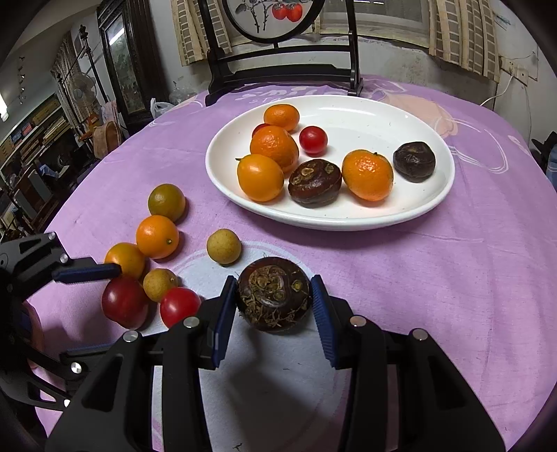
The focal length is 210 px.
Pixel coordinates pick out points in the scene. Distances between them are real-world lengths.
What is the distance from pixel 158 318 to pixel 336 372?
125 mm

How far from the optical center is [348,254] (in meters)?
0.141

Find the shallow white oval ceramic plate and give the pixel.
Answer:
(348, 218)

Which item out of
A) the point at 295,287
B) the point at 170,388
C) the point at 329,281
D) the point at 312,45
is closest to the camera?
the point at 170,388

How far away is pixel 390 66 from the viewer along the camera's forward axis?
25.66 inches

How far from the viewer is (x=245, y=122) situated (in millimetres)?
252

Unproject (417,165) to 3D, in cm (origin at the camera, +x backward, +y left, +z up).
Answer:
(-15.2, -12.4, 5.4)

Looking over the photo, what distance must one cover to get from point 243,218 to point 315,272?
77mm

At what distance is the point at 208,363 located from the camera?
0.063m

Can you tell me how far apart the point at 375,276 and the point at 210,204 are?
15.4cm

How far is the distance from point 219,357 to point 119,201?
0.273m

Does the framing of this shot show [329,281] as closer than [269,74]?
Yes

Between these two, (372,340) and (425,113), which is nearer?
(372,340)

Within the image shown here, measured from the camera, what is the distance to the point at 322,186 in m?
0.149

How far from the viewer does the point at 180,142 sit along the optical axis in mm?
306

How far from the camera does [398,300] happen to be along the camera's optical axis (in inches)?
4.46

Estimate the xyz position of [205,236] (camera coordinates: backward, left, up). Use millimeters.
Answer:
(-173, 59, -7)

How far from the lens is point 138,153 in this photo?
12.49 inches
